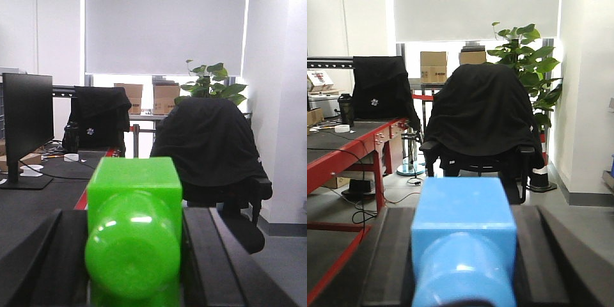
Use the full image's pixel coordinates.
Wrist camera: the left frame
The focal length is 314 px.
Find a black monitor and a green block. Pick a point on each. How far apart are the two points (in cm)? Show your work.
Black monitor: at (27, 128), depth ≈ 120.6 cm
Green block: at (133, 185), depth ≈ 9.5 cm
Offset in the image plane ≈ 39.3 cm
Depth offset = 120.6 - 9.5 = 111.1 cm
Distance = √(offset in the image plane² + depth offset²) = √(39.3² + 111.1²) = 117.8 cm
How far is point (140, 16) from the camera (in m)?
2.962
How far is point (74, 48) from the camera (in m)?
2.928
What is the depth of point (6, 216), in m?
0.971
